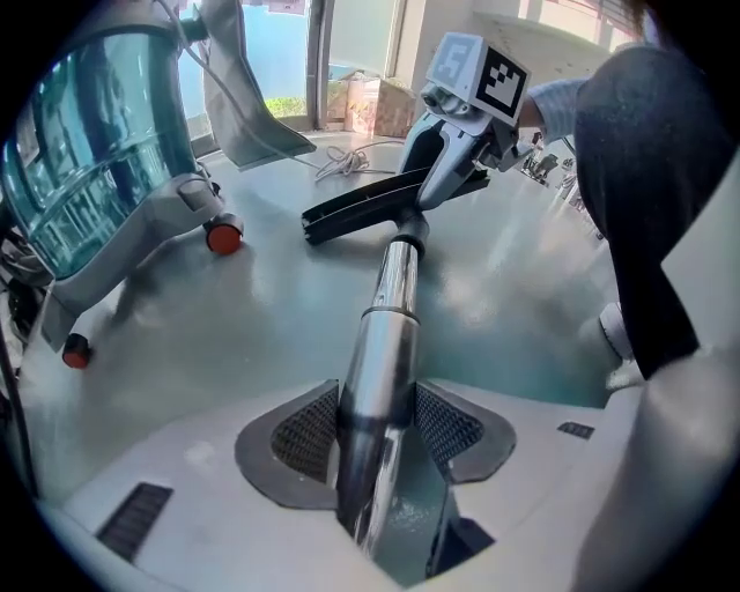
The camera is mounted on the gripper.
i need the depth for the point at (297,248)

20.5 cm

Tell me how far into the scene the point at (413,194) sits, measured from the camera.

19.2 cm

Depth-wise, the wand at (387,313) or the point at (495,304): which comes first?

The wand at (387,313)

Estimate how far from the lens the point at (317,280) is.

17.7 cm

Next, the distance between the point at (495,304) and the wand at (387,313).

15.5 cm

